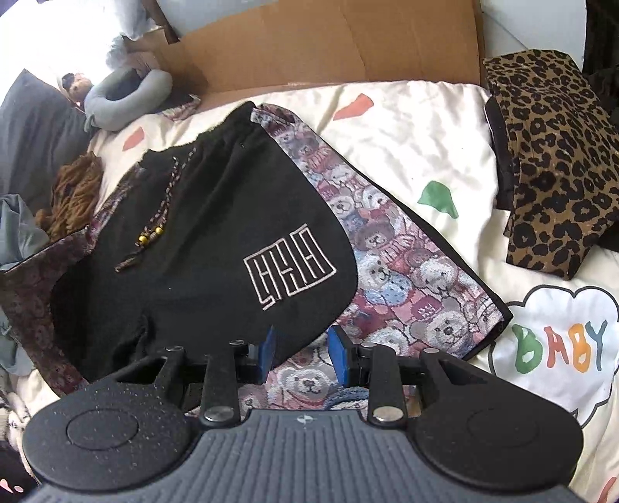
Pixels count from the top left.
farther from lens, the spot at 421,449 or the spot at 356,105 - the spot at 356,105
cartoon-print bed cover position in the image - 426,128
